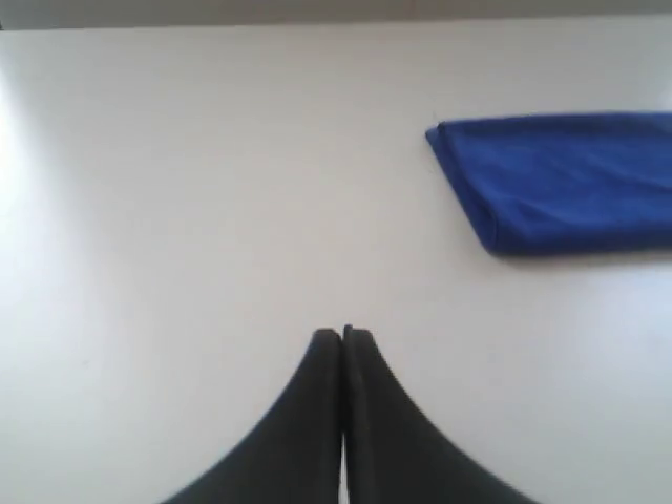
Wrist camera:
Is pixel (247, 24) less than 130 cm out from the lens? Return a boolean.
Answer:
true
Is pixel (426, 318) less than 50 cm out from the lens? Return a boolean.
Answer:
true
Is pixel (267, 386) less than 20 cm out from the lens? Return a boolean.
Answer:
false
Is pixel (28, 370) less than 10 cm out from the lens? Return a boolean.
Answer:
false
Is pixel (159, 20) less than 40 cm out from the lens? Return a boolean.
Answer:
false
